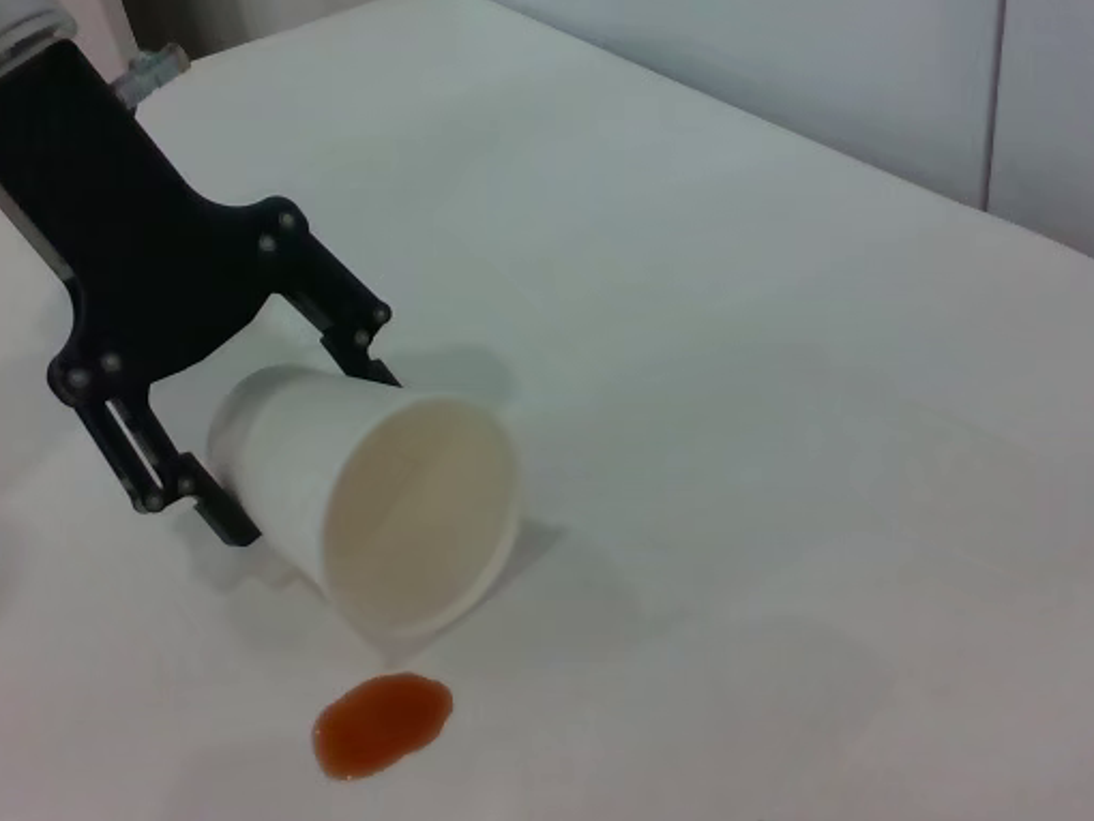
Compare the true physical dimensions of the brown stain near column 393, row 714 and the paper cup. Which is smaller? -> brown stain
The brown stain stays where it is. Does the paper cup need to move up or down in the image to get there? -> down
